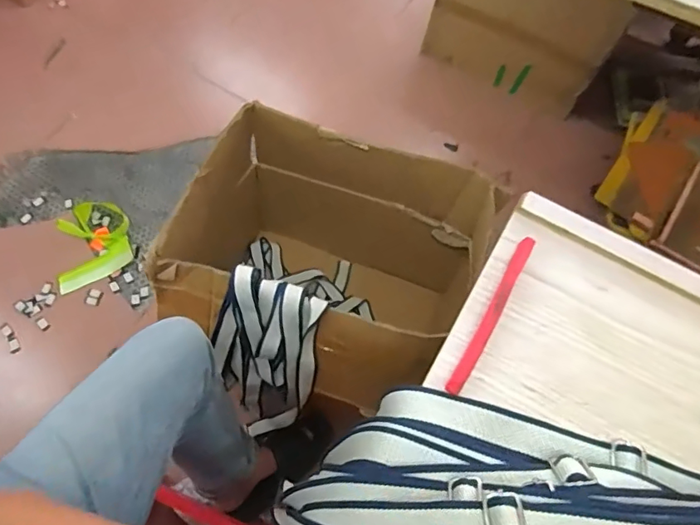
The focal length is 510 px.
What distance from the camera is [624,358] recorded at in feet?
1.682

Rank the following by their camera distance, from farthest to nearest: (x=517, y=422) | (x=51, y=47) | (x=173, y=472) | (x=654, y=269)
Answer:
(x=51, y=47), (x=173, y=472), (x=654, y=269), (x=517, y=422)

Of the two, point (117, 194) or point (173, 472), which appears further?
point (117, 194)

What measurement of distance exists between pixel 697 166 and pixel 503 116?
0.585 m

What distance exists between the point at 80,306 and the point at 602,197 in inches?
49.53

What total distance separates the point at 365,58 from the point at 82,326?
1327 millimetres

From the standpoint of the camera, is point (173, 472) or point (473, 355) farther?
point (173, 472)

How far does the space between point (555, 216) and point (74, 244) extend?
3.934ft

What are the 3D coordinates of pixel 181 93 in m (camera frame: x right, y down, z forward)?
(-0.615, -0.615, 1.815)

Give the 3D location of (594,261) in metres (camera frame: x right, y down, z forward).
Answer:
(0.258, -0.001, 0.553)

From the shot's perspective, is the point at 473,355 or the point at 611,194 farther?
the point at 611,194

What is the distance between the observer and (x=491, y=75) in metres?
1.687

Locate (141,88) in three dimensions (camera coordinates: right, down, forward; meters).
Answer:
(-0.742, -0.618, 1.765)

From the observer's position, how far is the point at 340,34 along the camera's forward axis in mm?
1881

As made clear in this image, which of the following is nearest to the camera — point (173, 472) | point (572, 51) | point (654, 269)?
point (654, 269)

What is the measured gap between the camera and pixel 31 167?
1.400 metres

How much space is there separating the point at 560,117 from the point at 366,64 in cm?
69.9

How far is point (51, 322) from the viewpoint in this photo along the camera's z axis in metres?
1.209

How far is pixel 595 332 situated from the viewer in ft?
1.712

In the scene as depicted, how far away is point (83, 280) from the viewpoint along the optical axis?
1263mm

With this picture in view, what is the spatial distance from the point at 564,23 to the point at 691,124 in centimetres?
48.1

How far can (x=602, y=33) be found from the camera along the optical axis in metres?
1.453

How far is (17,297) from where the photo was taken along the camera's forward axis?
1223 millimetres
